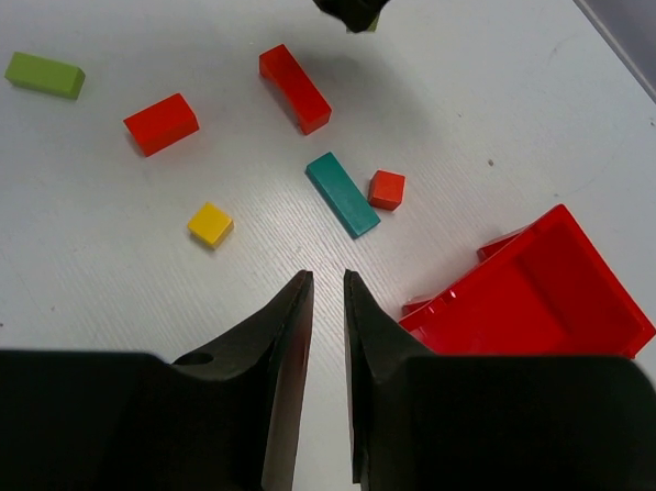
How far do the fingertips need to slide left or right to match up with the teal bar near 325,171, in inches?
Left by 0.5 inches
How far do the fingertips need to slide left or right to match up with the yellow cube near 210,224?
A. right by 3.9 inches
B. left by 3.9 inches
B. left by 3.9 inches
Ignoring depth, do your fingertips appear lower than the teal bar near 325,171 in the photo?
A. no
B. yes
B. yes
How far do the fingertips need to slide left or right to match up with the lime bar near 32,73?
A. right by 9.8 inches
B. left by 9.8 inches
B. left by 9.8 inches
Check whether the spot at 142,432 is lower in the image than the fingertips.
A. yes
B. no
A. yes
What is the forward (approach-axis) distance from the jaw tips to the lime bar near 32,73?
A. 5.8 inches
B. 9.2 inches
B. 9.2 inches
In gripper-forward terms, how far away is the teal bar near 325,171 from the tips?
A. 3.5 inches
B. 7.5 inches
B. 7.5 inches
